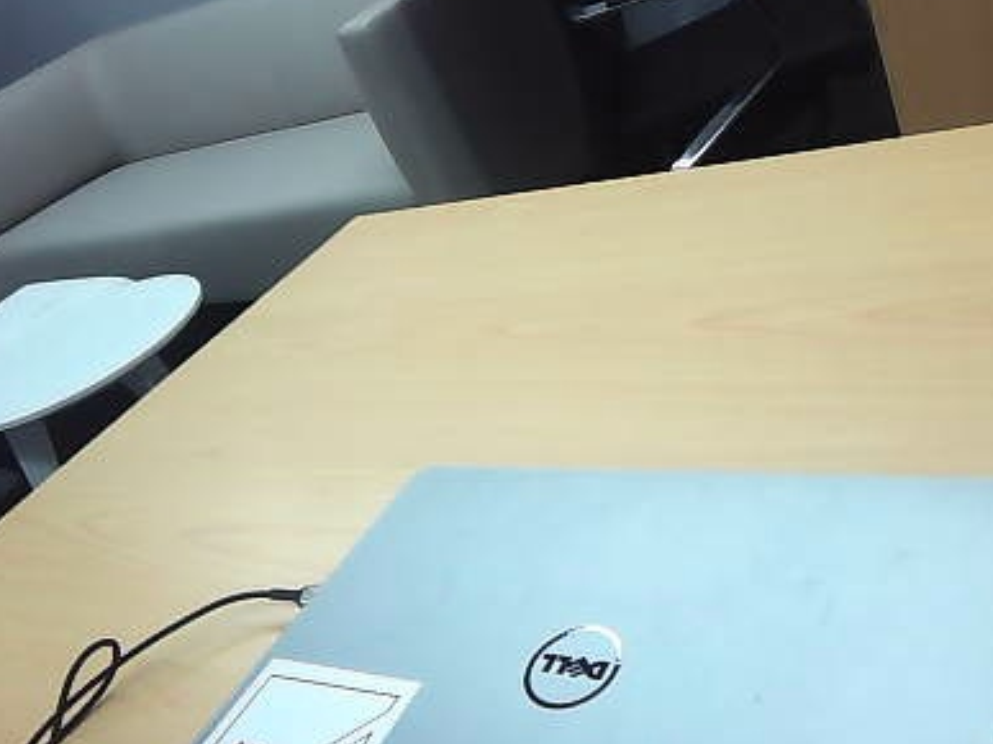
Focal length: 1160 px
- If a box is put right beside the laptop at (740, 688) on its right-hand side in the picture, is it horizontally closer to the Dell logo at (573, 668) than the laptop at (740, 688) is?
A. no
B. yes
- A
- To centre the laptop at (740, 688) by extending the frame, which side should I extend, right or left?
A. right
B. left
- A
